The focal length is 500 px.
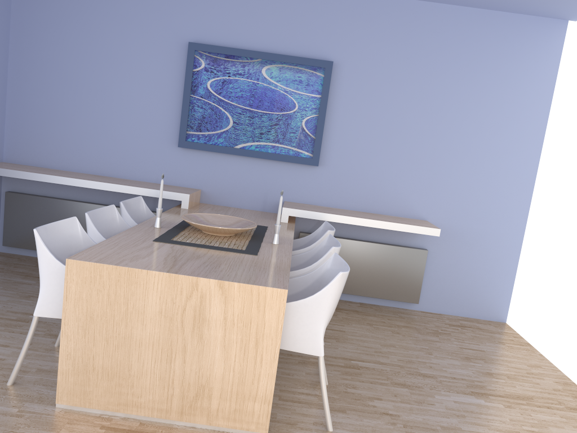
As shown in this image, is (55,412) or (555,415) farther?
(555,415)

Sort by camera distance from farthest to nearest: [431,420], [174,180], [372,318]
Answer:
1. [174,180]
2. [372,318]
3. [431,420]

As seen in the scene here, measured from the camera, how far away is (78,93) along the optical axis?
14.6 feet

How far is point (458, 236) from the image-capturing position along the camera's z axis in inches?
178

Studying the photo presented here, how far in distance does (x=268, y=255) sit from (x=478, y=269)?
254 centimetres

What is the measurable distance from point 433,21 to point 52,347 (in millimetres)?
3811

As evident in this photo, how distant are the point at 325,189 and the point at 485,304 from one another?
1823 mm

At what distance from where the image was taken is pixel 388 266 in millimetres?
4498

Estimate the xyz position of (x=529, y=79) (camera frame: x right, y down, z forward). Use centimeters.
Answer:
(208, -118, 431)

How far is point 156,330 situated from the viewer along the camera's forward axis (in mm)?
2269

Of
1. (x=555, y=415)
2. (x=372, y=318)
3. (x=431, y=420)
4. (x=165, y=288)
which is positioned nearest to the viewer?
(x=165, y=288)

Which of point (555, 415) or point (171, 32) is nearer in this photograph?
point (555, 415)

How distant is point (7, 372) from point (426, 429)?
7.19ft

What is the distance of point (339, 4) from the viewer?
427 centimetres

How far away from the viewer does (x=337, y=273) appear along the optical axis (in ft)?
8.92

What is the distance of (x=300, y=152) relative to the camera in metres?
4.39

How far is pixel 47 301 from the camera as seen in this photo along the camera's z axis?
2.43m

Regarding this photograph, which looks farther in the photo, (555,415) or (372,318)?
(372,318)

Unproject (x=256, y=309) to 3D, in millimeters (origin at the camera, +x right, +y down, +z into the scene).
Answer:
(-143, 418, 2242)

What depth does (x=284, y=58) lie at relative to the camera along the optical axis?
428 centimetres

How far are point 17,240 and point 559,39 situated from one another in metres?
5.10

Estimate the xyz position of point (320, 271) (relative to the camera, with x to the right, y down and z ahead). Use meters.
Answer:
(0.18, 0.31, 2.82)

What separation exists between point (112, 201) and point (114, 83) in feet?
3.46
